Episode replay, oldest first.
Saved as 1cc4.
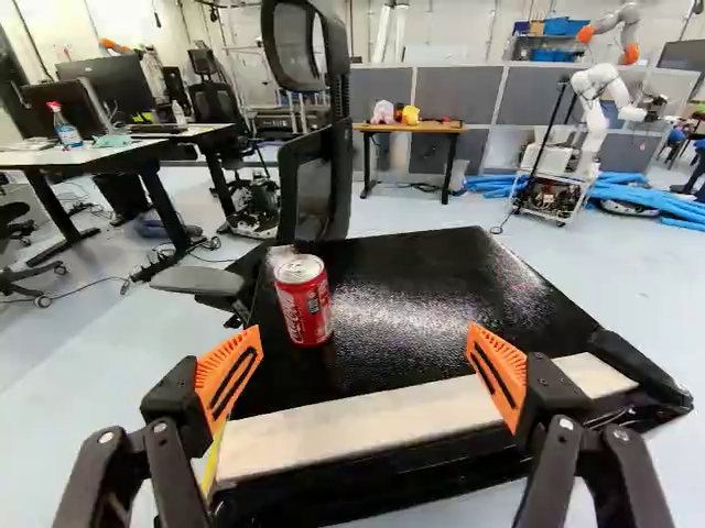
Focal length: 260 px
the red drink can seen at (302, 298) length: 11.5 centimetres
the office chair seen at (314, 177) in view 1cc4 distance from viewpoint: 65.7 centimetres
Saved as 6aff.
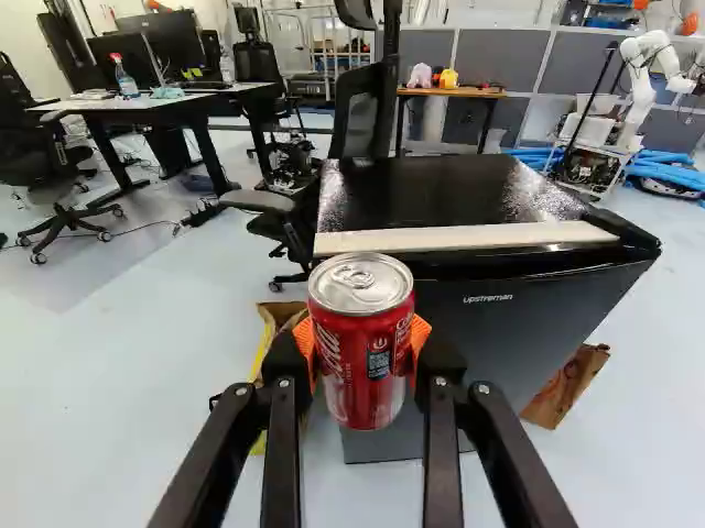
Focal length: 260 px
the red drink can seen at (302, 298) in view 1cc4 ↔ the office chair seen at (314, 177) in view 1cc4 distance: 46.3 centimetres
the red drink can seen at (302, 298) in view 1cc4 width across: 5.3 centimetres
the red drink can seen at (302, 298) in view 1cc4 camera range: 28.3 centimetres
